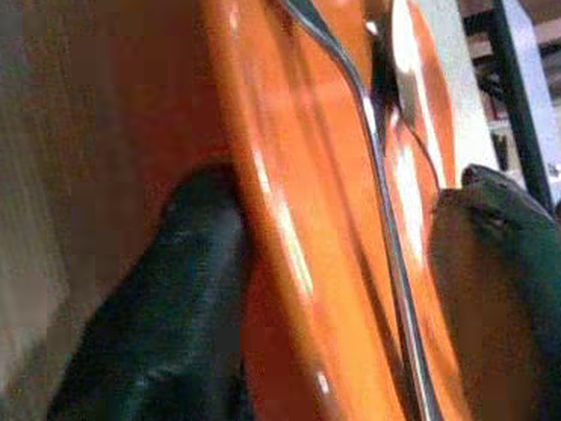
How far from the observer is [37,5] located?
0.107 m

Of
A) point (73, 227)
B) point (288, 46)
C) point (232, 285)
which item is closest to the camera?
point (232, 285)

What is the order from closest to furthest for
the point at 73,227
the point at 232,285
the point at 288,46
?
the point at 232,285 → the point at 73,227 → the point at 288,46

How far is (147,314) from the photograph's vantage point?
68mm

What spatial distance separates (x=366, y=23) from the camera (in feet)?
0.708

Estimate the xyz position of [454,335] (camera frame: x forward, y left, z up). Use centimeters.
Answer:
(8.9, -2.5, -1.8)

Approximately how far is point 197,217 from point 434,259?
38mm

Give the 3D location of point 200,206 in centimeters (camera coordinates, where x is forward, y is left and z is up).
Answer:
(8.3, 1.1, 0.1)

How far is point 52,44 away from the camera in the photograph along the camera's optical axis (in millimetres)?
108

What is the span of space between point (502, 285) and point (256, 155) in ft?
0.118

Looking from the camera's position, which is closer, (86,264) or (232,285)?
(232,285)

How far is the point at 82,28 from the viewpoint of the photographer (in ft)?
0.377

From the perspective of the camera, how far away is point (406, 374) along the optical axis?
0.148m

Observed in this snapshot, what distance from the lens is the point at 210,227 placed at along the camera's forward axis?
0.079 metres

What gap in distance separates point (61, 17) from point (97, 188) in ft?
0.106

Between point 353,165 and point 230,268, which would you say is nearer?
point 230,268

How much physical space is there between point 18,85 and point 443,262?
0.241 feet

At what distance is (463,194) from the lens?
9.2 centimetres

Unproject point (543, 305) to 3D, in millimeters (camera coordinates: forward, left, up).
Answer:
(68, -29, -10)

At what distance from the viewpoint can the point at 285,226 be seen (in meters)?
0.082

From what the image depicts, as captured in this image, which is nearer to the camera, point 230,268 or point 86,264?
point 230,268

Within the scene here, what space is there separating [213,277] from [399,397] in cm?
8.4

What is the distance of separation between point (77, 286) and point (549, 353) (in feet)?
0.236
